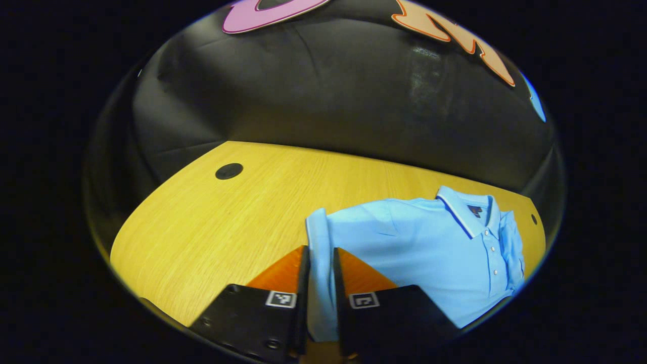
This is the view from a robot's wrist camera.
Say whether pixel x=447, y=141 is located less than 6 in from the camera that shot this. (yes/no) No
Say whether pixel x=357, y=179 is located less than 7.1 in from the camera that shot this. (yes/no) No
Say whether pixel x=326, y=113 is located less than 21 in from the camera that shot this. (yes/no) Yes
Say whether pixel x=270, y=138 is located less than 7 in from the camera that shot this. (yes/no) No
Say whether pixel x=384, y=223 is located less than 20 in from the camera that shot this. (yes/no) Yes
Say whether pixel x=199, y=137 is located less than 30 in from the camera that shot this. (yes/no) Yes
